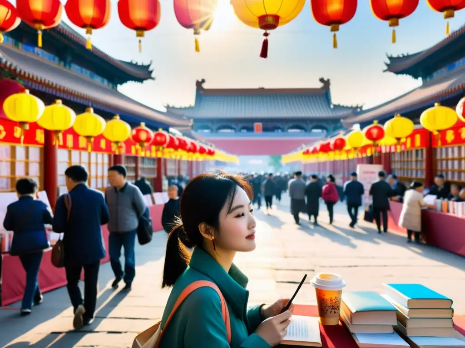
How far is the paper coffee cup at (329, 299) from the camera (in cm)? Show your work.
Edge pixels: (325, 273), (337, 324)
True size ~ 23.0 cm
Size in pixels = sqrt((337 - 325)**2 + (324 - 273)**2) = 52 px
Focal length ~ 340 px
Distance from the camera = focal length * true size / size in pixels = 340 * 23.0 / 52 = 150.4 cm
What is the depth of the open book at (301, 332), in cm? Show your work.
Edge pixels: (281, 343), (321, 343)
True size ~ 16.2 cm
Size in pixels = 321 - 281 = 40 px
Distance from the camera = focal length * true size / size in pixels = 340 * 16.2 / 40 = 137.7 cm
